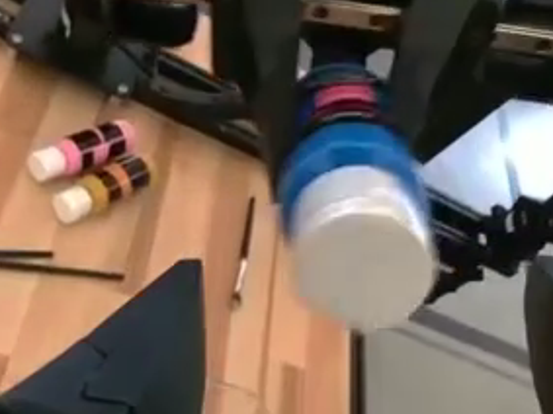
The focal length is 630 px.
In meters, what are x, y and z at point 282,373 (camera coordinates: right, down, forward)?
(0.006, 0.158, 0.606)

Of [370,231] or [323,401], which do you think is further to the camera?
[323,401]

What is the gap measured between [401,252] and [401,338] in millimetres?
1843

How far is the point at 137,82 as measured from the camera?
656 millimetres

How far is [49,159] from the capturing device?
553mm

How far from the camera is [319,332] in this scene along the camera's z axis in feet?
2.152

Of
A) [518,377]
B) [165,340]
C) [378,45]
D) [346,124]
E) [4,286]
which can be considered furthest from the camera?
[518,377]

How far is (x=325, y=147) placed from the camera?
0.457ft

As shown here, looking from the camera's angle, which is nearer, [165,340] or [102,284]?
[165,340]

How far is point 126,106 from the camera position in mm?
661

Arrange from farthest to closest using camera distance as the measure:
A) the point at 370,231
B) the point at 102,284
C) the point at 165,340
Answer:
the point at 102,284 → the point at 370,231 → the point at 165,340

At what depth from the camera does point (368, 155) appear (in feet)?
0.433

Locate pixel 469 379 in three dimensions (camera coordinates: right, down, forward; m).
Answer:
(0.603, 0.537, 1.958)

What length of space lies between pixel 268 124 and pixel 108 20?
9.4 centimetres

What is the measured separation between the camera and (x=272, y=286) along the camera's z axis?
651mm

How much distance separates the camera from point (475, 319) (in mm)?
2122

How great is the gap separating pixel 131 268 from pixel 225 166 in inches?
6.86

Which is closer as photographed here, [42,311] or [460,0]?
[460,0]

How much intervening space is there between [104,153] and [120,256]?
0.096 meters

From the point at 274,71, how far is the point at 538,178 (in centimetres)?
290.0

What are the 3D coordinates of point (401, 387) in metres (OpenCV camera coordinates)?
(0.355, 0.510, 1.792)

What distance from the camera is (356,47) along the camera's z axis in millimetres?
240

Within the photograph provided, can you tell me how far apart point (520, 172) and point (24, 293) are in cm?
260.0
